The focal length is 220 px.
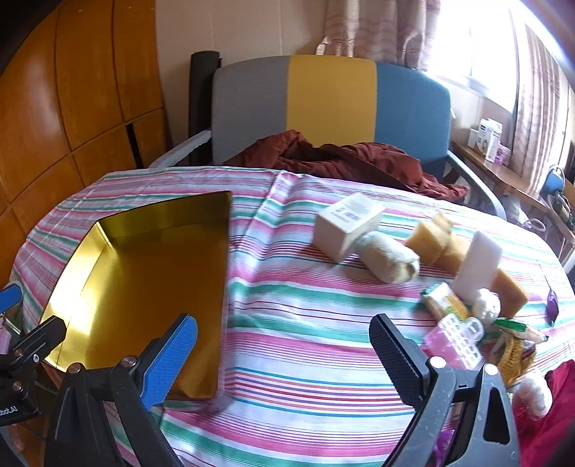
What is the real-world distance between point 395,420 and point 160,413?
216mm

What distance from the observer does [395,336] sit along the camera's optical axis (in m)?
0.08

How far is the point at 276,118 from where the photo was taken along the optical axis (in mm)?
837

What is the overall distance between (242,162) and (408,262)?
51.0 cm

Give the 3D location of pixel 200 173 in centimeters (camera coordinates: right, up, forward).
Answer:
(-20.3, 19.3, 49.8)

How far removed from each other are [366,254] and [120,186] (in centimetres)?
67.8

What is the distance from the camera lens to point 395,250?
0.24 metres

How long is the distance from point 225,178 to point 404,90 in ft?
2.76

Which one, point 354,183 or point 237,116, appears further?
point 237,116

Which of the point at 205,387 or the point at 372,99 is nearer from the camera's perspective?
the point at 205,387

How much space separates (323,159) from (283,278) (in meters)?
0.42

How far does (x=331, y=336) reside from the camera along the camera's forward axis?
20.5cm

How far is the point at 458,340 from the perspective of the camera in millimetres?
153

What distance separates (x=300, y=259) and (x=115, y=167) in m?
1.17

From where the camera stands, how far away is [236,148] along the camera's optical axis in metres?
0.95

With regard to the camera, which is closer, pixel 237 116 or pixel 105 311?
pixel 105 311

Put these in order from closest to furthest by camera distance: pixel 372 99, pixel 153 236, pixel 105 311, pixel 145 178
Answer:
1. pixel 105 311
2. pixel 153 236
3. pixel 145 178
4. pixel 372 99

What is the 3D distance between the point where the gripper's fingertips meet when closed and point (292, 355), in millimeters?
88

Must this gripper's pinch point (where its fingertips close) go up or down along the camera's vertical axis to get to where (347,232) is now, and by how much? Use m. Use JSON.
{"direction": "up", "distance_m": 0.058}

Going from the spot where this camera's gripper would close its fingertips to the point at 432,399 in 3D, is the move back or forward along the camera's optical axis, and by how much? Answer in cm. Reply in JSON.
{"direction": "back", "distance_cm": 8.4}

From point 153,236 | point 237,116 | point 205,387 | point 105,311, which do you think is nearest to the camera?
point 205,387

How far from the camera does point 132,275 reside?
269 millimetres

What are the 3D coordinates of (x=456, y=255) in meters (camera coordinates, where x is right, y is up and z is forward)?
(0.248, -0.007, 0.243)

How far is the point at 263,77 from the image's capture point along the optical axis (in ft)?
2.46

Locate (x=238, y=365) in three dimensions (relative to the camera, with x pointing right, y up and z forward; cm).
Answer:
(-4.1, -10.7, 18.5)

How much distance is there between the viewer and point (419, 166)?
48.7 cm

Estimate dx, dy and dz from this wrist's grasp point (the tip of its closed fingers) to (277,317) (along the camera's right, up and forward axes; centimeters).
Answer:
(-0.6, -3.2, 9.2)
